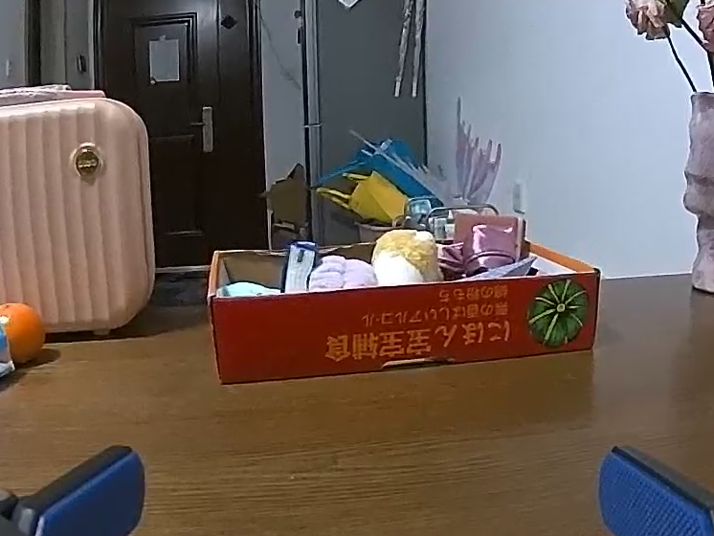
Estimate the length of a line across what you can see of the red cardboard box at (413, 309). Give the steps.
Physical span: about 33.1 cm
Edges: (210, 317), (596, 303)
Span in pixels = sqrt((596 - 210)^2 + (317 - 303)^2) = 386 px
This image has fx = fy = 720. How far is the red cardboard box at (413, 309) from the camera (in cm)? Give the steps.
Distance = focal length * physical span / span in pixels = 720 * 33.1 / 386 = 61.7 cm
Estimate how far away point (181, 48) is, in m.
4.814
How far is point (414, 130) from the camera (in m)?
3.378
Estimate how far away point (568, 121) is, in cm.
179.9
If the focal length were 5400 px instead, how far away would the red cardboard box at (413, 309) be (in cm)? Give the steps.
Distance = focal length * physical span / span in pixels = 5400 * 33.1 / 386 = 463.1 cm
